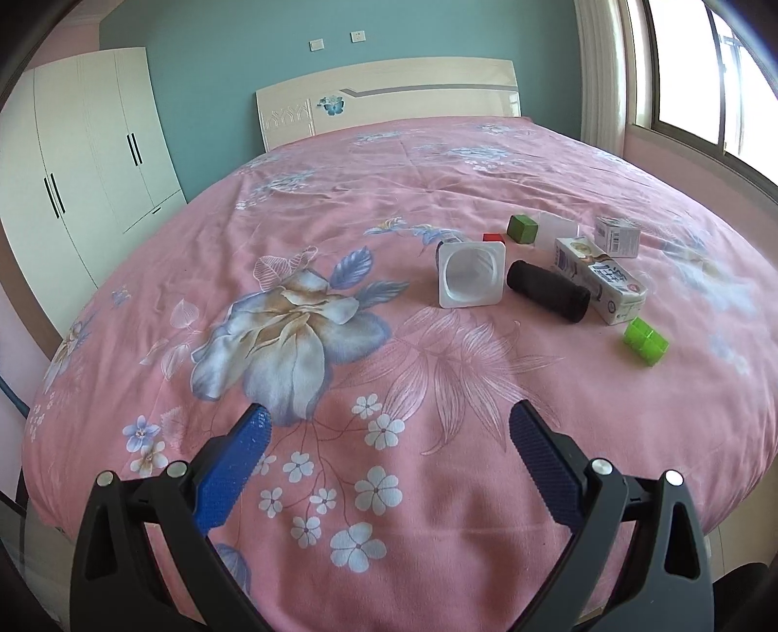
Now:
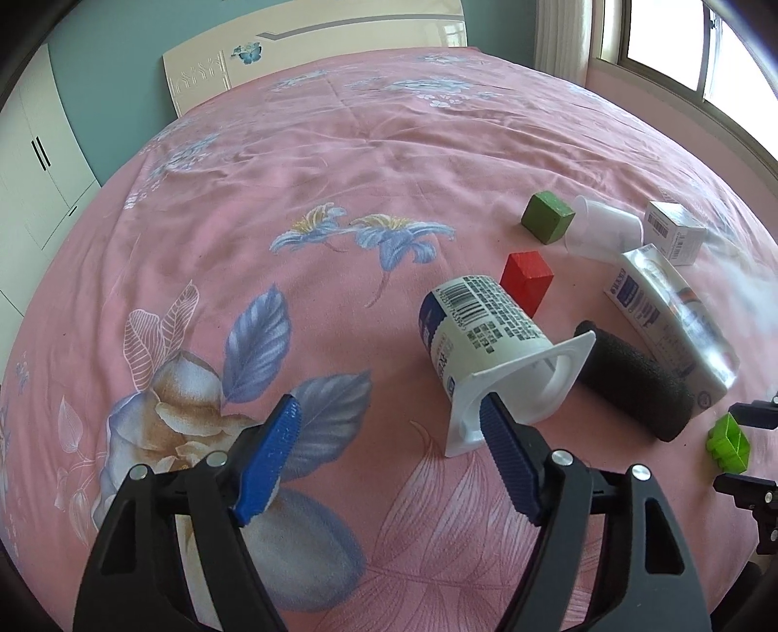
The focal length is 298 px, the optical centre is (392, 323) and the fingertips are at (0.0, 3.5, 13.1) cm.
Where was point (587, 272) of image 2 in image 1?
[542, 256]
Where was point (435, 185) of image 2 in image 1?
[460, 214]
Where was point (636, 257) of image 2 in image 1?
[566, 240]
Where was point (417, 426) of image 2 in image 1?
[429, 297]
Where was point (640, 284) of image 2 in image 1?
[565, 251]
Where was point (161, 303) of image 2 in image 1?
[286, 253]
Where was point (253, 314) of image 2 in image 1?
[352, 257]
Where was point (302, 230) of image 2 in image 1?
[382, 228]
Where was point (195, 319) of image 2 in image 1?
[316, 257]
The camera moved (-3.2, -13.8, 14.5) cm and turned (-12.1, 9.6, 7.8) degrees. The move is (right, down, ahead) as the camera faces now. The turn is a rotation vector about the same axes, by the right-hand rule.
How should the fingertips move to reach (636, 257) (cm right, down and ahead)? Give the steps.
In image 1: (566, 240)
Lens distortion: too large to triangulate
Estimated depth ≈ 14.9 cm
Right of the camera ≈ 16.6 cm
Down from the camera ≈ -4.5 cm
Offset = (right, down, depth) - fingertips = (16.6, -4.5, 14.9) - (0.0, 3.5, 13.1) = (16.6, -8.0, 1.8) cm
Between the fingers? no
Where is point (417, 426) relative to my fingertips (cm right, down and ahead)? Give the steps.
In image 1: (429, 297)
Lens distortion: small
Corrected for the turn = (429, 297) rotated by (12.1, -9.6, -7.8) degrees = (371, 230)
Shift in y = 230 - 426 = -196 px
Pixels from centre = 230 - 323 = -93 px
Depth = (focal length · move down - pixels from centre · move ahead) / shift = (298 · (-13.8) - (-93) · 14.5) / (-196) = (-4112.4 - (-1348.5)) / (-196) = -2763.9 / (-196) = 14.1 cm
Right of the camera ≈ 1.3 cm
Down from the camera ≈ 5.1 cm
Offset = (right, down, depth) - fingertips = (1.3, 5.1, 14.1) - (0.0, 3.5, 13.1) = (1.3, 1.6, 1.0) cm
Between the fingers? no
